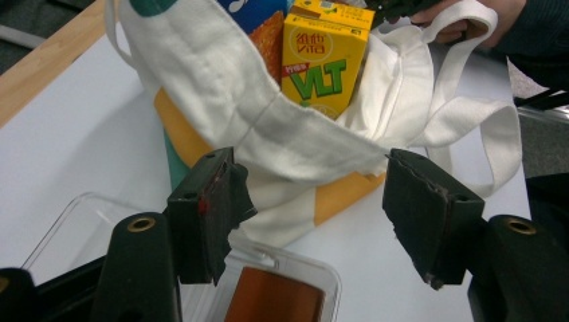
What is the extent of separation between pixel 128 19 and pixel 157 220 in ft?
0.46

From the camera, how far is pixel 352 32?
0.21 metres

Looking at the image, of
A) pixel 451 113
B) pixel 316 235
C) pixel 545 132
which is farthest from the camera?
pixel 545 132

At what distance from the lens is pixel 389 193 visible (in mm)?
101

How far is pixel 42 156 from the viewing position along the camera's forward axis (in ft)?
0.89

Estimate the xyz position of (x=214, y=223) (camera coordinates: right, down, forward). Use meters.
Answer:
(-0.019, 0.017, 0.080)

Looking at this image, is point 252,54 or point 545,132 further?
point 545,132

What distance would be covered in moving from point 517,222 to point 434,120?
0.408ft

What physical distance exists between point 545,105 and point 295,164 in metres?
1.49

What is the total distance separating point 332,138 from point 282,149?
26mm

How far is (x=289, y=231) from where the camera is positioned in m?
0.22

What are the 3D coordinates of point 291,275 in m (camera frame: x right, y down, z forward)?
(0.004, 0.065, 0.165)

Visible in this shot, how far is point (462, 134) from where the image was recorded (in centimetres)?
18.1

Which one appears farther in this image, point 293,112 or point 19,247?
point 19,247

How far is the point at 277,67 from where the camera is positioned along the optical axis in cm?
25.5

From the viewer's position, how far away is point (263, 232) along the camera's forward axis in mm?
218

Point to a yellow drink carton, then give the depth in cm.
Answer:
(325, 57), 23.0 cm

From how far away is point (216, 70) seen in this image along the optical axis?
0.478 ft
